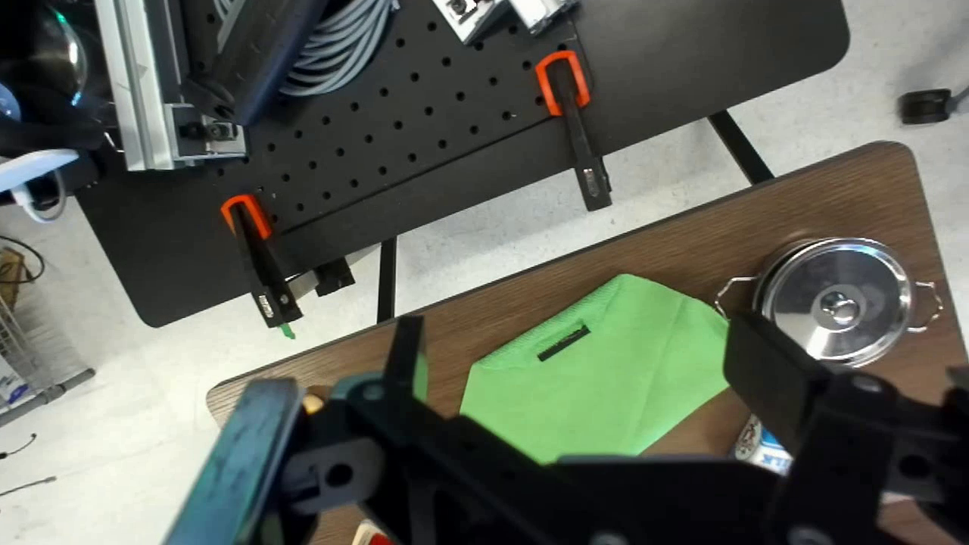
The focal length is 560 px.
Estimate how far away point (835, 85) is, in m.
1.01
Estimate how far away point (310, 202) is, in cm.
45.1
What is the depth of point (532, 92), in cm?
39.5
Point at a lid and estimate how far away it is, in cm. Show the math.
Pixel: (836, 303)
Edges: (792, 253), (896, 341)
Apparent size = √((896 − 792)² + (341 − 253)²) = 136 px
Physical size ≈ 9.7 cm
Distance from the camera = focal length × physical size / apparent size = 560 × 9.7 / 136 = 39.9 cm
